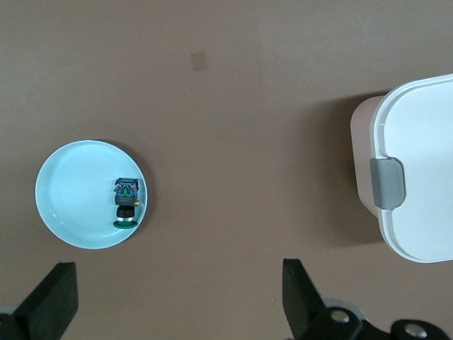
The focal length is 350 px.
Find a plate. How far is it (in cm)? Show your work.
Pixel: (71, 194)
Edge pixels: (35, 194), (147, 194)
Apparent span = 147 - 35 = 112 px
Actual span ~ 18.5 cm
Depth = focal length * actual span / apparent span = 350 * 18.5 / 112 = 57.8 cm
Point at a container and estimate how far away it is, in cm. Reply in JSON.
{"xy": [435, 175], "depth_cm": 42.1}
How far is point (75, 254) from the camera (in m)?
0.60
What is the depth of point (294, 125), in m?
0.57
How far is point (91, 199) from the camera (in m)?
0.58
